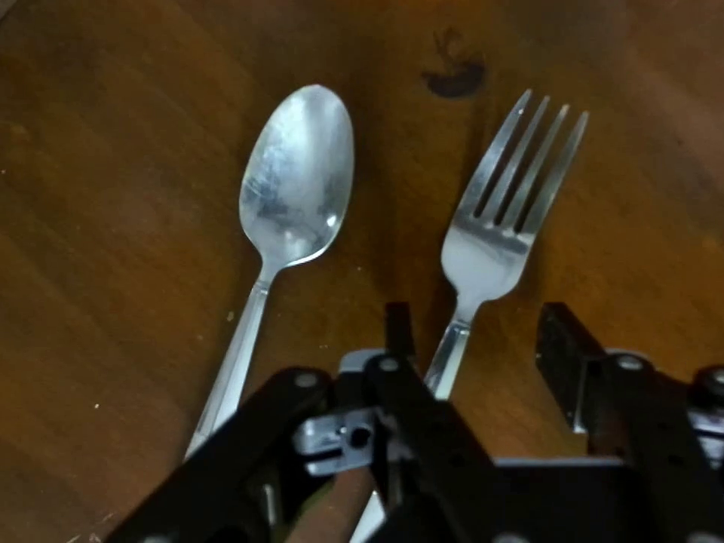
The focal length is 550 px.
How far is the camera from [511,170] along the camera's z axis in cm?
17.9

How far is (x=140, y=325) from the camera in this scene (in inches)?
7.27

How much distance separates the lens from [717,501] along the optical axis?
75 mm

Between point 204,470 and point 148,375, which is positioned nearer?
point 204,470

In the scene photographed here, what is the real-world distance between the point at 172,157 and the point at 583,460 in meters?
0.150

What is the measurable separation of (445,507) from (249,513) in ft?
0.100

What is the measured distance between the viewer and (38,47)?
181 millimetres

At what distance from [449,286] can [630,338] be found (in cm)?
6.2

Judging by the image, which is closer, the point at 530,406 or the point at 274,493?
the point at 274,493

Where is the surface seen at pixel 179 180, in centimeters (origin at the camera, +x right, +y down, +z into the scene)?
(-6.0, -3.0, 18.2)

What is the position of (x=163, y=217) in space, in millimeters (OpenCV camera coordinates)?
(-65, -18, 183)

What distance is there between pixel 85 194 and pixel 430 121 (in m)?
0.115

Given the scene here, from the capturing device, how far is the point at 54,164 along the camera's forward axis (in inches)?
7.21

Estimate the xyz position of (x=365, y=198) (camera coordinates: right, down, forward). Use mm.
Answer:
(1, -24, 181)

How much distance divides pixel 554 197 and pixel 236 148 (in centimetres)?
10.5

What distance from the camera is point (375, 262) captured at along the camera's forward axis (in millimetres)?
182

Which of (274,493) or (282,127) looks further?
(282,127)

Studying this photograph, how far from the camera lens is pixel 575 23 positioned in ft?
0.581

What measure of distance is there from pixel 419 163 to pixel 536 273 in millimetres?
53

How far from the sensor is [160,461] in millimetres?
187

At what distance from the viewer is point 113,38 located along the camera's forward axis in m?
0.181
